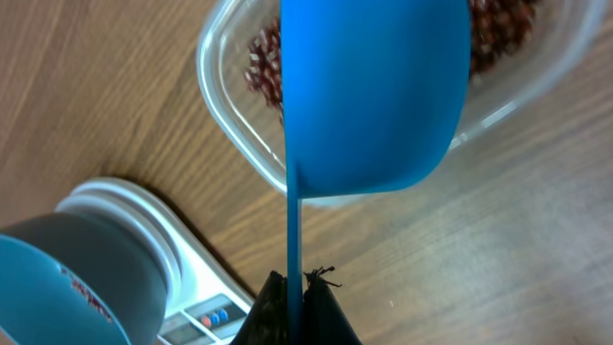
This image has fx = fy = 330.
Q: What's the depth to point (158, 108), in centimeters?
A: 26.9 cm
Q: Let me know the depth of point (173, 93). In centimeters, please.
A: 25.8 cm
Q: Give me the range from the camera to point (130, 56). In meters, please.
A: 0.256 m
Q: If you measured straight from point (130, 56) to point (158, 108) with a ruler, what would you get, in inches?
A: 1.8 in
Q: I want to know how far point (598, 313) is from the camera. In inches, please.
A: 9.0 in
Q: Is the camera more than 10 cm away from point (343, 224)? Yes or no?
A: yes
